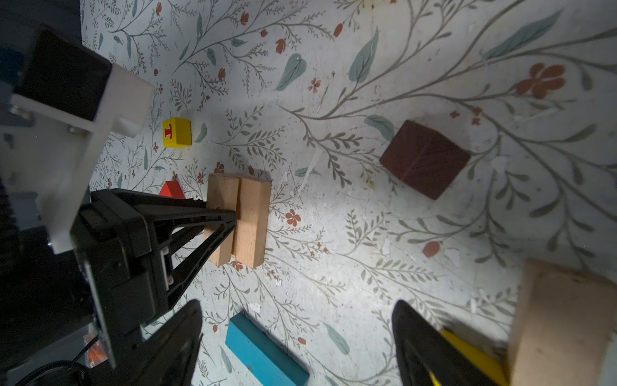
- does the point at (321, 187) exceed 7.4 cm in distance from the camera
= Yes
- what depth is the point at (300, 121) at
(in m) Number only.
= 0.177
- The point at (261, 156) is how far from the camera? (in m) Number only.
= 0.203
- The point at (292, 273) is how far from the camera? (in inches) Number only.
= 7.5
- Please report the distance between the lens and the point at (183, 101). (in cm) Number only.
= 26.8
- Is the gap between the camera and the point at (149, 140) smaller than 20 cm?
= No
